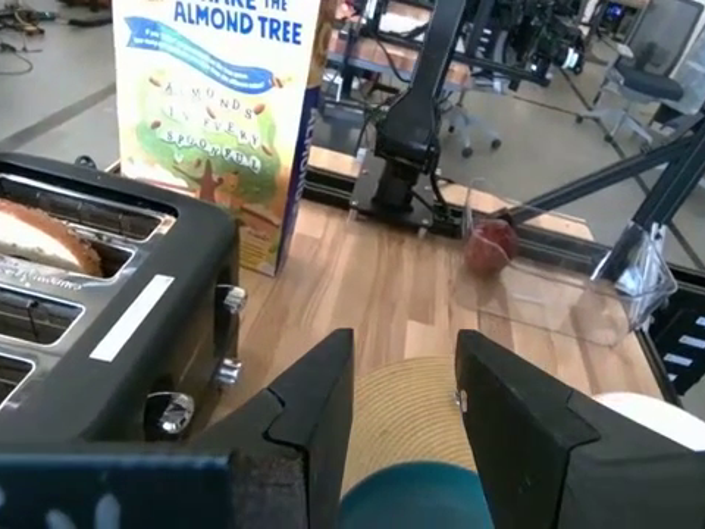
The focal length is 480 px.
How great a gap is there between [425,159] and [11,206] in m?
0.49

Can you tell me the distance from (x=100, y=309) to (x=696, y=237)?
142.25 inches

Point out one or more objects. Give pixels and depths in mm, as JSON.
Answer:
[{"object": "toaster", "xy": [43, 294], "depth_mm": 289}]

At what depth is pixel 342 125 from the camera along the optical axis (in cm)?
253.6

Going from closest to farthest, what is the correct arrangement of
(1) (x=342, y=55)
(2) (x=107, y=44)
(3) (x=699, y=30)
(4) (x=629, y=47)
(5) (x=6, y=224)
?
(5) (x=6, y=224) → (1) (x=342, y=55) → (2) (x=107, y=44) → (3) (x=699, y=30) → (4) (x=629, y=47)

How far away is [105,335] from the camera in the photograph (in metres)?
0.26

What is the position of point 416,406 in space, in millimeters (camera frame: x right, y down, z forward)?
(63, 140, 466)

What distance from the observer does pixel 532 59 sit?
168.3 cm

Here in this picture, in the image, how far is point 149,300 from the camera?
0.29m

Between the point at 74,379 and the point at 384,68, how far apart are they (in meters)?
1.62

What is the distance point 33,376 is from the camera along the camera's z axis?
238 mm

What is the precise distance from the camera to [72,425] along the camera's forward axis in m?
0.22

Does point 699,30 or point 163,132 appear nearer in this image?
point 163,132

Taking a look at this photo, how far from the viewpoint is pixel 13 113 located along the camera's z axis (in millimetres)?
2495

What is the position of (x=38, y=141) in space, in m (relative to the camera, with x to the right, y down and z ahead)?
(-1.505, -0.589, 2.322)

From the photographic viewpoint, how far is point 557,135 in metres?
3.85

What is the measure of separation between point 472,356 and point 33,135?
2.84m

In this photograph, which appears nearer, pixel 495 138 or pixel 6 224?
pixel 6 224
